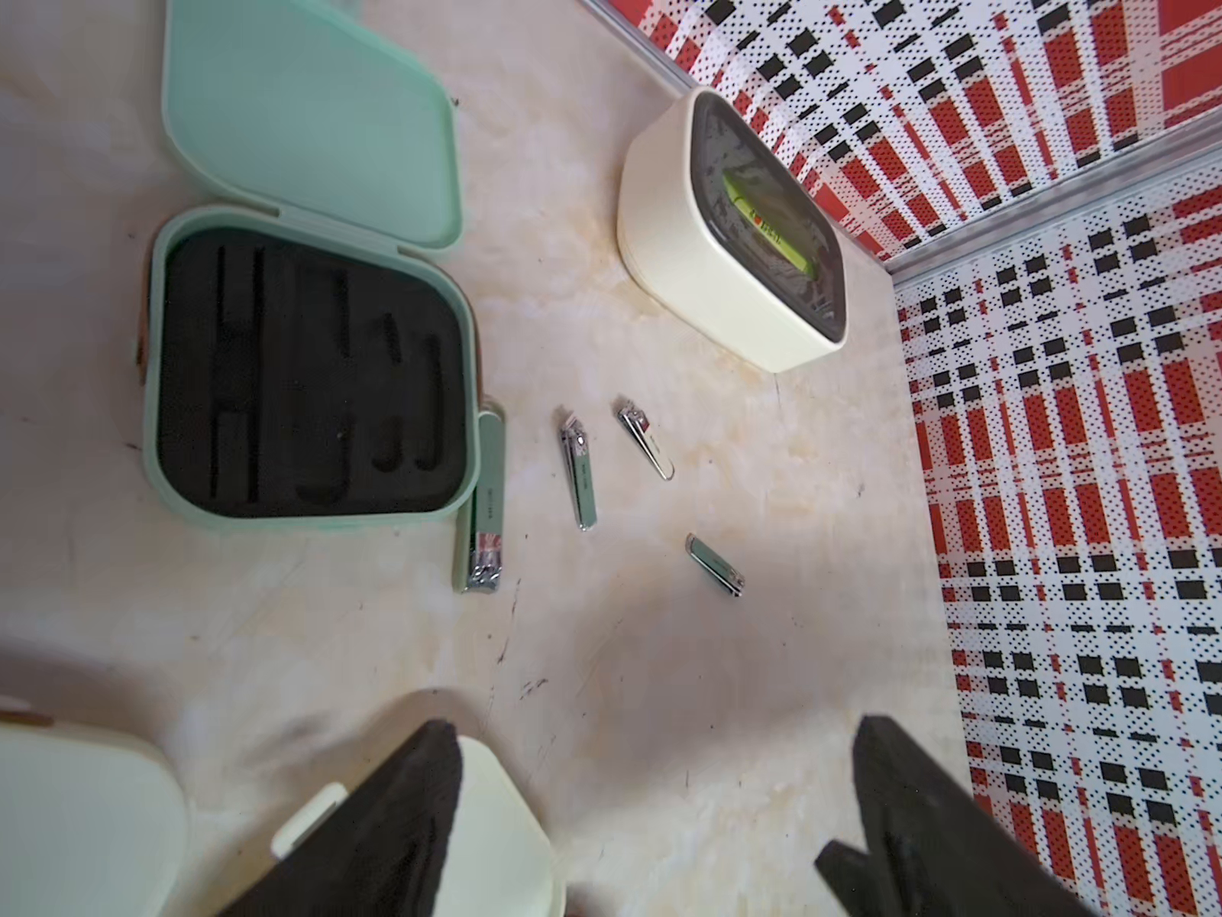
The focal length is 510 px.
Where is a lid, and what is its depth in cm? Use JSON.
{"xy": [308, 116], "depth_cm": 21.1}
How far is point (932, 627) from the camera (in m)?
0.612
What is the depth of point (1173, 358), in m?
0.583
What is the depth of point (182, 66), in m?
0.183
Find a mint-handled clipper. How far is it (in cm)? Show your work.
Position in the image: (482, 513)
Edge pixels: (477, 590), (482, 408)
Span in pixels = √((482 − 477)² + (590 − 408)²) = 182 px
Physical span ≈ 7.8 cm
Depth = focal length × physical span ÷ span in pixels = 510 × 7.8 ÷ 182 = 21.9 cm
